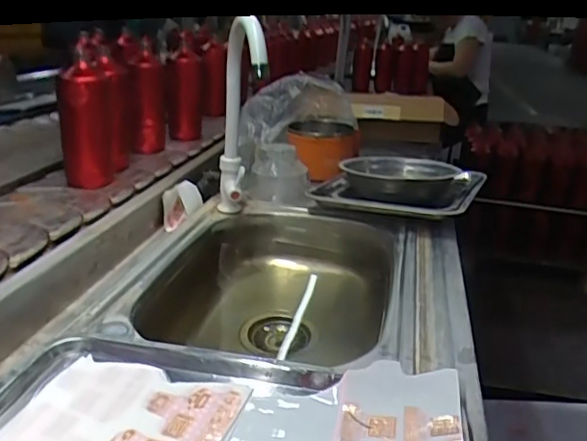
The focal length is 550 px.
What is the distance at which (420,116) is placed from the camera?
1.33 meters

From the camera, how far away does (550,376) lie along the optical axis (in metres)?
1.54

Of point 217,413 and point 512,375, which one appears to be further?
point 512,375

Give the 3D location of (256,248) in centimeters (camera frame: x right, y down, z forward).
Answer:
(-6.3, 4.9, 94.7)

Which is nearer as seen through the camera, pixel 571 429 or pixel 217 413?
pixel 217 413

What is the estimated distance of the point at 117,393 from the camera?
1.564 feet

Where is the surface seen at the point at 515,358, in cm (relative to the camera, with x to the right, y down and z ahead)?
(63.1, 39.3, 157.1)

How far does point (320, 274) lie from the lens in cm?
83.7

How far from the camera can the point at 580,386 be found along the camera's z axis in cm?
153.8

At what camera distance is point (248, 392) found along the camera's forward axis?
1.598 feet

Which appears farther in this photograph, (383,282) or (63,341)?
(383,282)

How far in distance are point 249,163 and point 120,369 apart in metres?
0.52

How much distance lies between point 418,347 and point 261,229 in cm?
41.2

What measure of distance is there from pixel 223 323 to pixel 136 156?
0.40 m

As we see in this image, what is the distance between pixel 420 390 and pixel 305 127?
2.174ft

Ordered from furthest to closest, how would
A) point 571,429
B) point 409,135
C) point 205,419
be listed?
1. point 409,135
2. point 571,429
3. point 205,419

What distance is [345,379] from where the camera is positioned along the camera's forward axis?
0.48m

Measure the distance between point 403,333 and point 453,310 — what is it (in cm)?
9.0

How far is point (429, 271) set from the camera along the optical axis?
731mm

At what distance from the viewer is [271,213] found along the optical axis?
910 millimetres

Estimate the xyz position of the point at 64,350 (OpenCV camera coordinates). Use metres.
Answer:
(-0.213, 0.121, 0.516)

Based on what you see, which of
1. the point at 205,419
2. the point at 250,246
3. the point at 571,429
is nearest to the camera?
the point at 205,419

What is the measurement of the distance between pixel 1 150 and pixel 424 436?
36.50 inches
